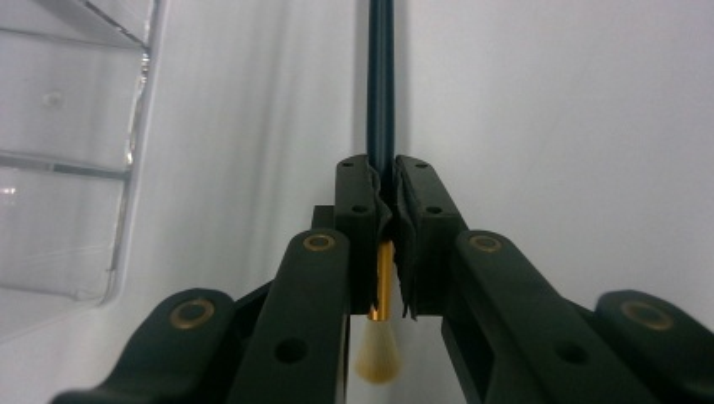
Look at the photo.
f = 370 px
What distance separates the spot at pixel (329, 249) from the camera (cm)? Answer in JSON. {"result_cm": 7.2}
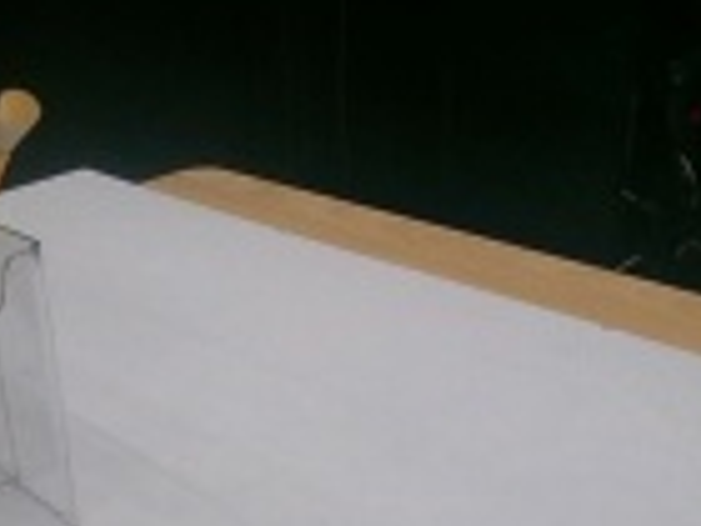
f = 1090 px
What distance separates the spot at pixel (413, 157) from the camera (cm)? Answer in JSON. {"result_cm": 166.8}
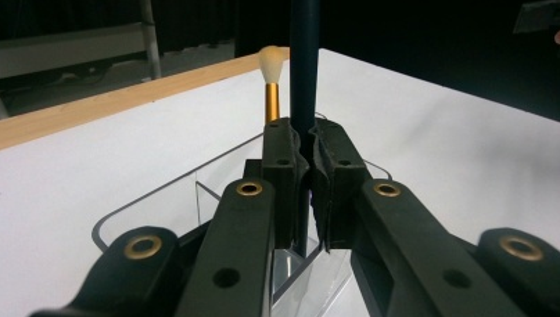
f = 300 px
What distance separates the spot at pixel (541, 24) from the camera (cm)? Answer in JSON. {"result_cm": 28.3}
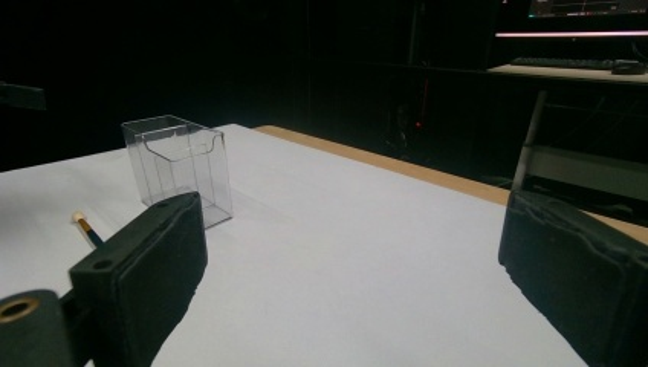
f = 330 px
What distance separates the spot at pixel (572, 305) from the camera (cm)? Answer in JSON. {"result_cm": 6.5}
